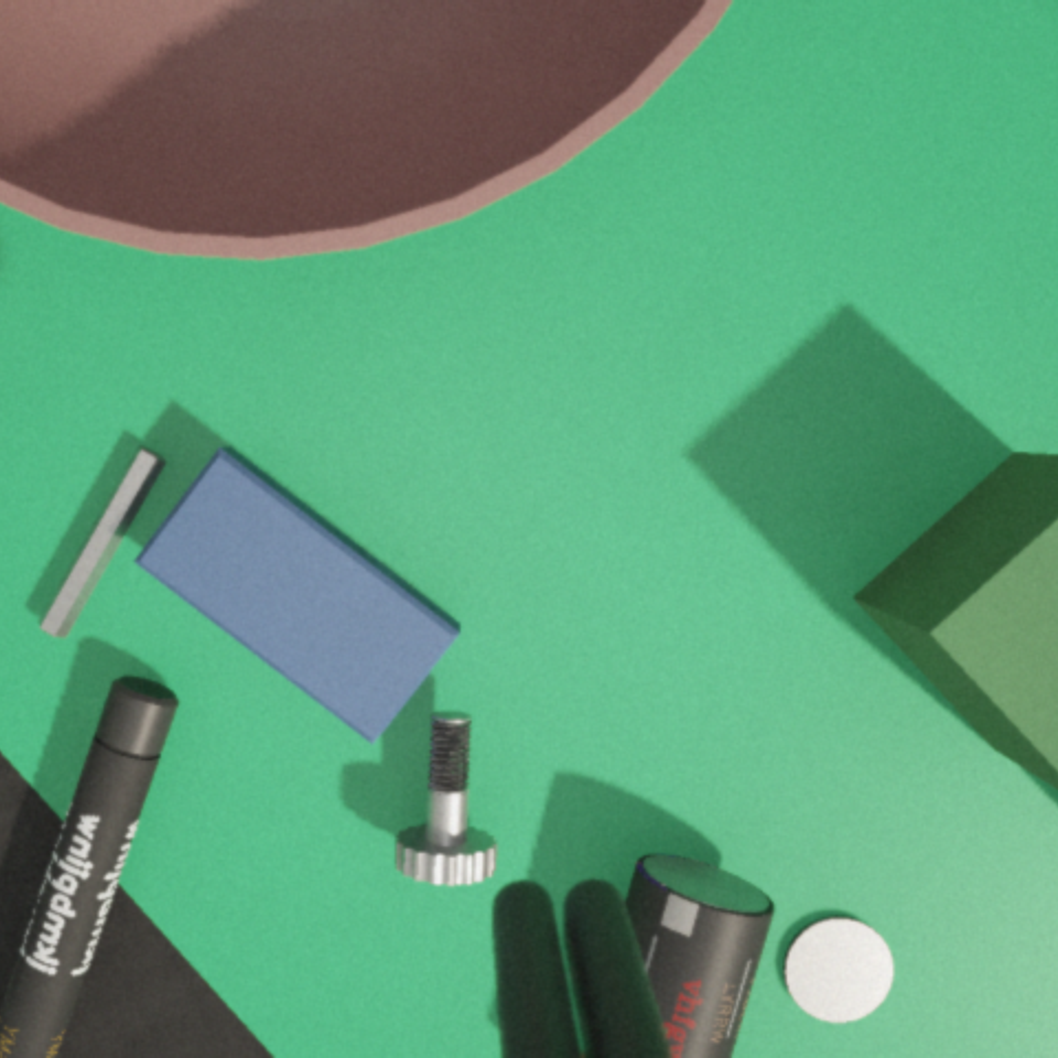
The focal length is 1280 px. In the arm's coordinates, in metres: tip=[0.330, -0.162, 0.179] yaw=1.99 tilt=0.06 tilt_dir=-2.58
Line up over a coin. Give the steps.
Coin: at (838, 968)
Where the gripper would land: (511, 681)
Offset right in the image ≈ 0.062 m
Offset up in the image ≈ -0.056 m
Image right, in the arm's axes = (cos(yaw), sin(yaw)) = (cos(1.99), sin(1.99)) = (-0.407, 0.913)
Image up, in the arm's axes = (-sin(yaw), cos(yaw)) = (-0.913, -0.407)
Move = offset right × image right + offset up × image up = 0.062 × (-0.407, 0.913) + (-0.056) × (-0.913, -0.407) = (0.026, 0.079) m
Target = tip + move = (0.330, -0.162) + (0.026, 0.079) = (0.356, -0.083) m
Length of the move = √(0.026² + 0.079²) = 0.083 m
Lined up before the move (within 0.02 m)? 0.083 ≥ 0.02, so no
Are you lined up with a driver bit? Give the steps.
Driver bit: at (102, 541)
Where the gripper would land: (511, 681)
Offset right in the image ≈ -0.077 m
Offset up in the image ≈ 0.029 m
Image right, in the arm's axes = (cos(yaw), sin(yaw)) = (cos(1.99), sin(1.99)) = (-0.407, 0.913)
Image up, in the arm's axes = (-sin(yaw), cos(yaw)) = (-0.913, -0.407)
Move = offset right × image right + offset up × image up = -0.077 × (-0.407, 0.913) + 0.029 × (-0.913, -0.407) = (0.005, -0.082) m
Target = tip + move = (0.330, -0.162) + (0.005, -0.082) = (0.335, -0.244) m
Length of the move = √(0.005² + (-0.082)²) = 0.082 m
Lined up (within 0.02 m)? 0.082 ≥ 0.02, so no
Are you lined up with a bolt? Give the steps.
Bolt: at (446, 829)
Where the gripper would land: (511, 681)
Offset right in the image ≈ -0.013 m
Offset up in the image ≈ -0.025 m
Image right, in the arm's axes = (cos(yaw), sin(yaw)) = (cos(1.99), sin(1.99)) = (-0.407, 0.913)
Image up, in the arm's axes = (-sin(yaw), cos(yaw)) = (-0.913, -0.407)
Move = offset right × image right + offset up × image up = -0.013 × (-0.407, 0.913) + (-0.025) × (-0.913, -0.407) = (0.028, -0.002) m
Target = tip + move = (0.330, -0.162) + (0.028, -0.002) = (0.358, -0.164) m
Length of the move = √(0.028² + (-0.002)²) = 0.028 m
Lined up (within 0.02 m)? 0.028 ≥ 0.02, so no
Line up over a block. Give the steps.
Block: at (298, 594)
Where the gripper would land: (511, 681)
Offset right in the image ≈ -0.039 m
Offset up in the image ≈ 0.020 m
Image right, in the arm's axes = (cos(yaw), sin(yaw)) = (cos(1.99), sin(1.99)) = (-0.407, 0.913)
Image up, in the arm's axes = (-sin(yaw), cos(yaw)) = (-0.913, -0.407)
Move = offset right × image right + offset up × image up = -0.039 × (-0.407, 0.913) + 0.020 × (-0.913, -0.407) = (-0.002, -0.044) m
Target = tip + move = (0.330, -0.162) + (-0.002, -0.044) = (0.328, -0.206) m
Length of the move = √((-0.002)² + (-0.044)²) = 0.044 m
Lined up before the move (within 0.02 m)? 0.044 ≥ 0.02, so no
